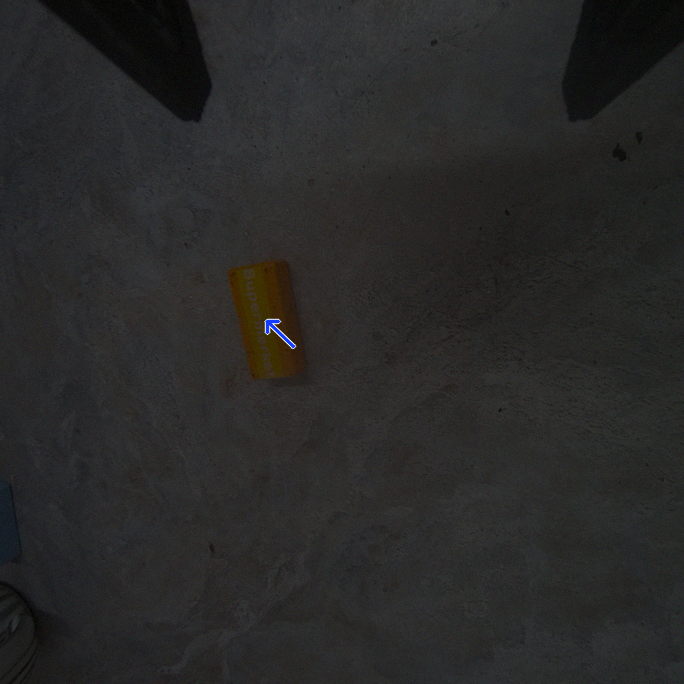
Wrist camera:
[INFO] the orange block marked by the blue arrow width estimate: 0.031 m
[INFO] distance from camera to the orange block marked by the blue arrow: 0.202 m
